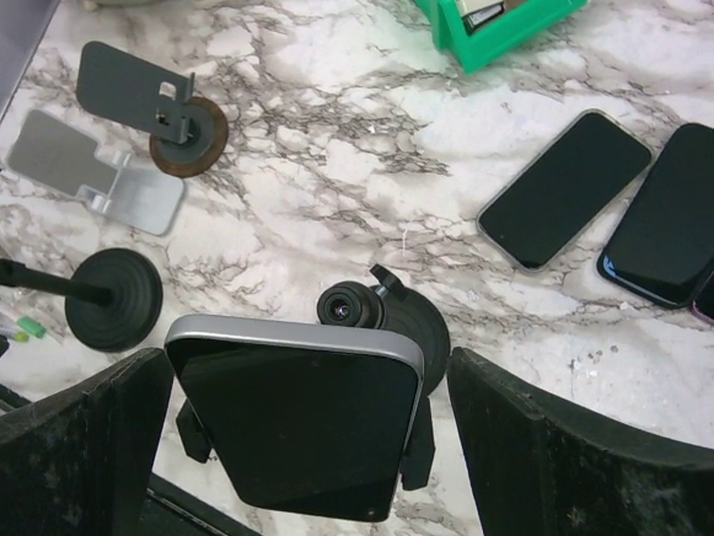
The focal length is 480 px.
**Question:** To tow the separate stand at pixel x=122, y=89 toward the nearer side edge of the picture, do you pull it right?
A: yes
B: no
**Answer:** B

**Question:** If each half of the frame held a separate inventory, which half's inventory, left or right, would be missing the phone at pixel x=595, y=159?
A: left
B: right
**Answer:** A

